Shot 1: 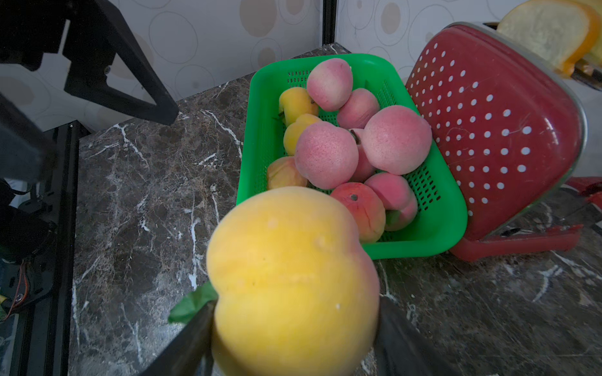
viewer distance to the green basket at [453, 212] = 9.6 in
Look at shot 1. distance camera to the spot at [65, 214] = 14.8 in
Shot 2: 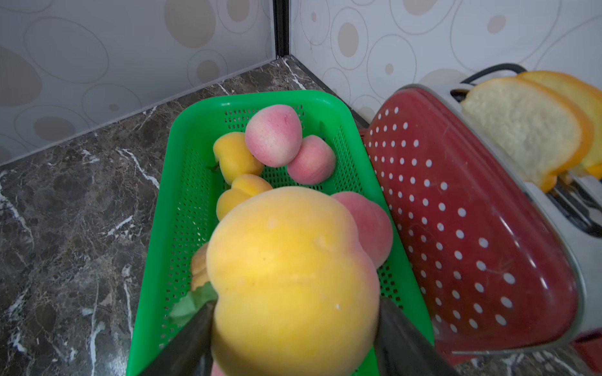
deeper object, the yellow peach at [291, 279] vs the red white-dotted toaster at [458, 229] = The red white-dotted toaster
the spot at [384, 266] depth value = 9.6 in
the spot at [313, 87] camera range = 20.3 in
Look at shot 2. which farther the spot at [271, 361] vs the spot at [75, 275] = The spot at [75, 275]
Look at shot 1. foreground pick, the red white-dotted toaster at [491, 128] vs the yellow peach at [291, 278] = The yellow peach
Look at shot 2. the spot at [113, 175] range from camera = 14.7 in
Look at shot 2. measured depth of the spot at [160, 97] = 20.5 in
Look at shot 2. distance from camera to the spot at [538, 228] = 5.6 in
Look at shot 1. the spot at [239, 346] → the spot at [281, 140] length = 15.6 in
